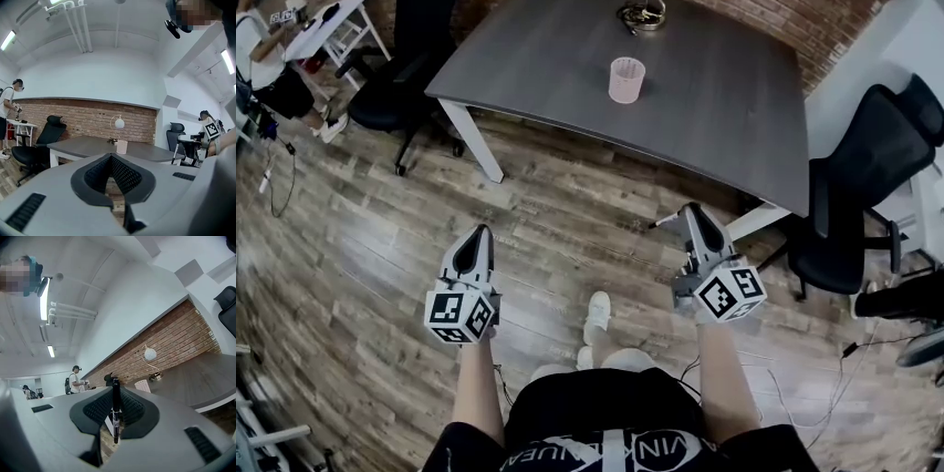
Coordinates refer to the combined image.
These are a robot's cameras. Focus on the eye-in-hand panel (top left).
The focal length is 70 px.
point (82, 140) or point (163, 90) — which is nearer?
point (82, 140)

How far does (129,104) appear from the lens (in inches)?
50.38

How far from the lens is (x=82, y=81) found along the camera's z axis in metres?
1.185

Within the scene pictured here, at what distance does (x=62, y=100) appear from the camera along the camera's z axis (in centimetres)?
120.7

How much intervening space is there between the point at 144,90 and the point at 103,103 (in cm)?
84.9

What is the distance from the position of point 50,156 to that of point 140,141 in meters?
1.342

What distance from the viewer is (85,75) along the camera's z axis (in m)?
1.212

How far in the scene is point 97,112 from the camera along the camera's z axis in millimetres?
1268

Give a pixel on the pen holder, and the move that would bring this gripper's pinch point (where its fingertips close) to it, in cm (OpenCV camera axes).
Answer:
[122, 147], offset (4.1, 19.4, 45.4)

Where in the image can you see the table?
(91,147)

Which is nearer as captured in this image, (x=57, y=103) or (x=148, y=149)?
(x=148, y=149)

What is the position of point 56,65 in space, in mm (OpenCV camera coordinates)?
(-1607, -1435, 1168)

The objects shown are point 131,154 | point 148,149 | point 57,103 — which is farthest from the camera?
point 57,103

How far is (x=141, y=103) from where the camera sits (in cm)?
125.2

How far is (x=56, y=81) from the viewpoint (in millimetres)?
1114

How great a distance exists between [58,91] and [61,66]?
82.7cm

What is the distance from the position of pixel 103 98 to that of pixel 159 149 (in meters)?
1.152

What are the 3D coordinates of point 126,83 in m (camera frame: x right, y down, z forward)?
(0.176, -0.669, 1.281)

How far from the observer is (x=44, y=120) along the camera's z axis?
3.566ft
